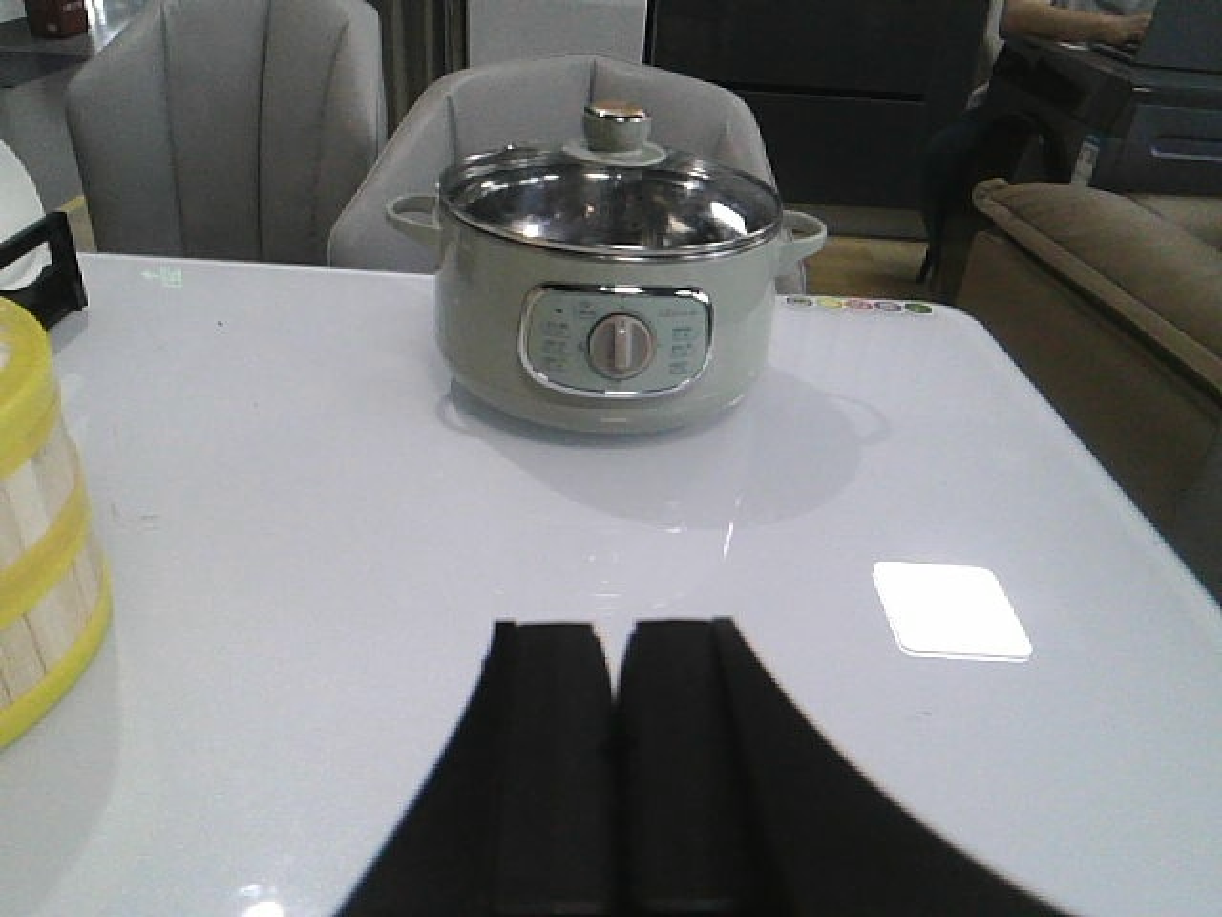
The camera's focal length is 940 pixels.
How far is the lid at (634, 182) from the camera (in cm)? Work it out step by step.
True size: about 22.5 cm
Opposite edges: (468, 158), (781, 205)
Apparent size = sqrt((781 - 468)^2 + (205 - 158)^2) = 317 px
Depth = focal length * true size / apparent size = 940 * 22.5 / 317 = 66.7 cm
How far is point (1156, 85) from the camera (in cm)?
165.0
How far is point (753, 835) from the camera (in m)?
0.08
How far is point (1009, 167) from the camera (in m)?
2.04
